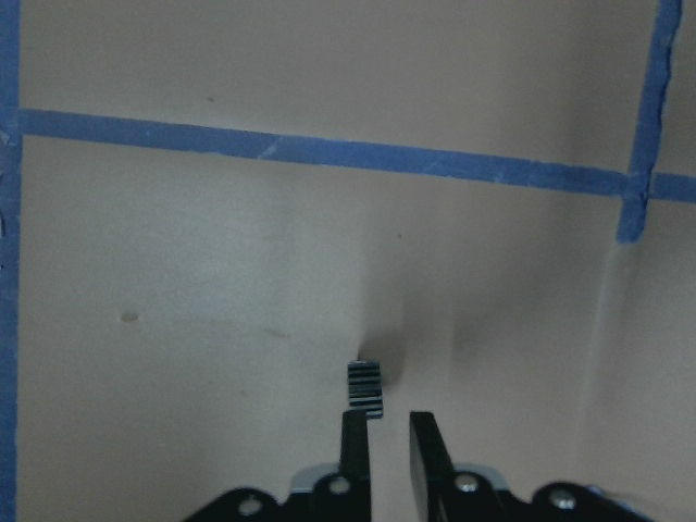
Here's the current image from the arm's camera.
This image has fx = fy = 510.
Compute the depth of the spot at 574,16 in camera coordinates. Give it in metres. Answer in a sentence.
The distance between the lens and the spot at 574,16 is 0.183 m.
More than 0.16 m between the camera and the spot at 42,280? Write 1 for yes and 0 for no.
1
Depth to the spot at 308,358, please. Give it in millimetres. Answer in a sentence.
From the viewpoint of this photo, the spot at 308,358 is 204 mm away.
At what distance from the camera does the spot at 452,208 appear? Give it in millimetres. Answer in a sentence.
The range from the camera to the spot at 452,208 is 194 mm.
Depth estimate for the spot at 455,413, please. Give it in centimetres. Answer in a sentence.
The camera sees the spot at 455,413 at a depth of 20.5 cm.
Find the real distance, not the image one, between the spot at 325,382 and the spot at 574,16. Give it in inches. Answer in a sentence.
As the crow flies, the spot at 325,382 to the spot at 574,16 is 6.6 in.
